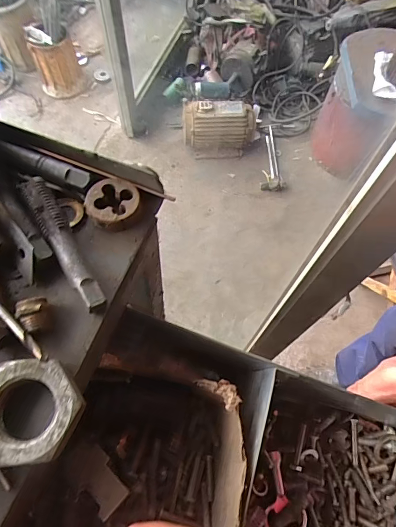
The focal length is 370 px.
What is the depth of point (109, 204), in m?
0.201
